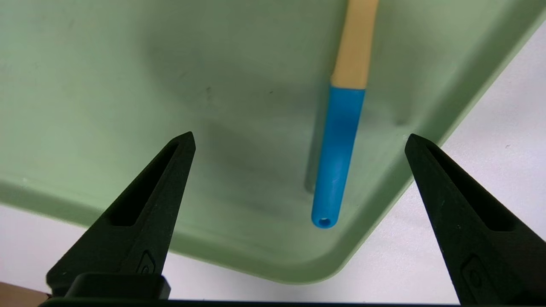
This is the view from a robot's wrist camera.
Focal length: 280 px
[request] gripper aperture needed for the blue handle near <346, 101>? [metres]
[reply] Best guess: 0.014m.
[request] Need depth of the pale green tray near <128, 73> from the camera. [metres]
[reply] It's roughly 0.131m from the lens.
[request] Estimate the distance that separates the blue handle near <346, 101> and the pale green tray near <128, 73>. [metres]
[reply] Approximately 0.102m.
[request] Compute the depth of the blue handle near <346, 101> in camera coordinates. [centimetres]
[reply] Estimated at 11.4cm.
